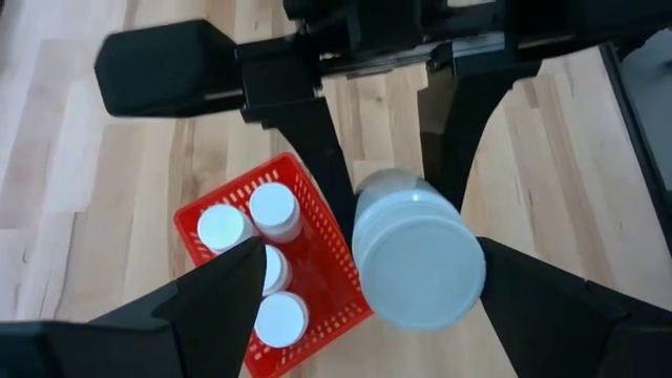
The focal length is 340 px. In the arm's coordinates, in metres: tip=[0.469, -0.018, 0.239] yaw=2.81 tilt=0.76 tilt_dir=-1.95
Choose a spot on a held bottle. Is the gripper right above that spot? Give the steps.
Held bottle: pixel (419, 264)
Spot straight below the gripper: (370, 251)
Error right in the picture ≈ 0.011 m
Error up in the picture ≈ -0.007 m
Picture right, in the arm's axes = (cos(yaw), sin(yaw)) = (cos(2.81), sin(2.81)) = (-0.946, 0.326)
Picture up, in the arm's axes = (-sin(yaw), cos(yaw)) = (-0.326, -0.946)
Move = error right × picture right + error up × picture up = 0.011 × (-0.946, 0.326) + (-0.007) × (-0.326, -0.946) = (-0.008, 0.010) m
New position = tip + move = (0.469, -0.018) + (-0.008, 0.010) = (0.461, -0.008) m
Length of the move = √((-0.008)² + 0.010²) = 0.013 m
Lined up (within 0.02 m)? 0.013 < 0.02, so yes
